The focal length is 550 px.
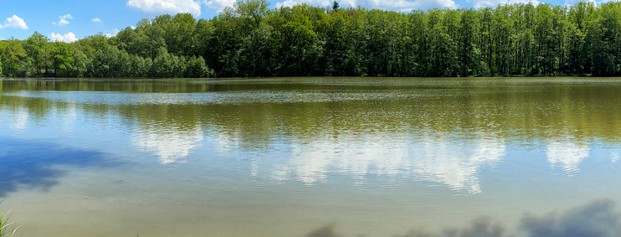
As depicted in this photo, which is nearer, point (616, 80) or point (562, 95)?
point (562, 95)

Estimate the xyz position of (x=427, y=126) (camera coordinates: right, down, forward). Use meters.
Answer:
(3.42, 0.25, 16.35)

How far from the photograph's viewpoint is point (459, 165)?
10262 millimetres

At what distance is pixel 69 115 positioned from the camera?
20.2 metres

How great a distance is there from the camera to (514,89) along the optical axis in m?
42.5

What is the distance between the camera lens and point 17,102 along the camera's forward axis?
27436 millimetres

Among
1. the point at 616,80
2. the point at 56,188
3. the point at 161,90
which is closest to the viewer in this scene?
the point at 56,188

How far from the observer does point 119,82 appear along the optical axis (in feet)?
215

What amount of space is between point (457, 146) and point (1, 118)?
51.5 ft

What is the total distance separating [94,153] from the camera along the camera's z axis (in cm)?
1177

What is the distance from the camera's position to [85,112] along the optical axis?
2156cm

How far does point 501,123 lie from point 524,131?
7.20 ft

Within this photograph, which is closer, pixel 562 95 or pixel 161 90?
pixel 562 95

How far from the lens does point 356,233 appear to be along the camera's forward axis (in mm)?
6401

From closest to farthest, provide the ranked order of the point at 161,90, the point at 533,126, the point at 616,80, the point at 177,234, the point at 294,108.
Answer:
the point at 177,234 < the point at 533,126 < the point at 294,108 < the point at 161,90 < the point at 616,80

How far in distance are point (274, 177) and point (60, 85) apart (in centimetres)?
5247

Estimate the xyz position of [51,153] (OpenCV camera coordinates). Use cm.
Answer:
(-562, 76, 1177)

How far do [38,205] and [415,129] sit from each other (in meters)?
10.6

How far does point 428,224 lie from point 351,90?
1455 inches

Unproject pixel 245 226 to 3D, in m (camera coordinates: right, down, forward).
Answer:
(-0.79, 1.30, 6.60)

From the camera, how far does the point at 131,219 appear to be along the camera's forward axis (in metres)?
6.89

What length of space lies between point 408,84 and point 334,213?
4996 centimetres

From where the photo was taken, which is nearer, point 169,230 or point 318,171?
point 169,230
